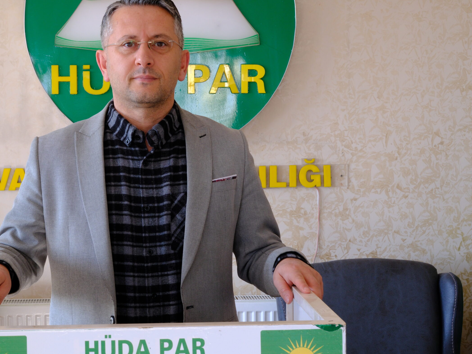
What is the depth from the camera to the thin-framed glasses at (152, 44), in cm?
210.0
